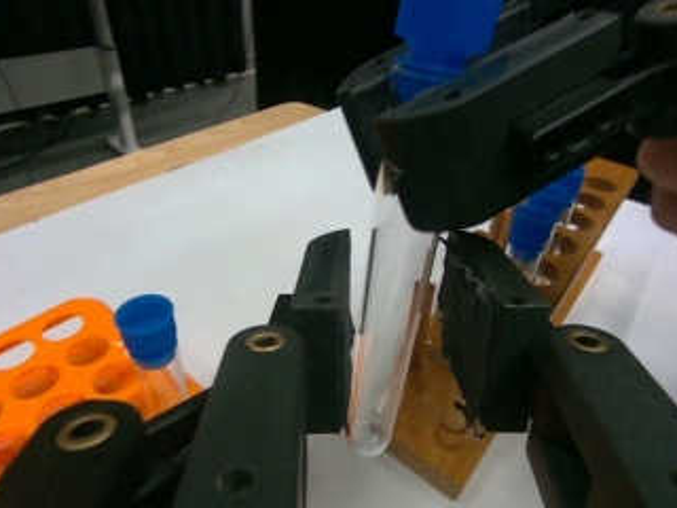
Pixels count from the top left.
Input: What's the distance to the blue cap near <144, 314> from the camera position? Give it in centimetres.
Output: about 13.5 centimetres
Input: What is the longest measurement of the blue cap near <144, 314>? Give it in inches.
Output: about 0.9 inches
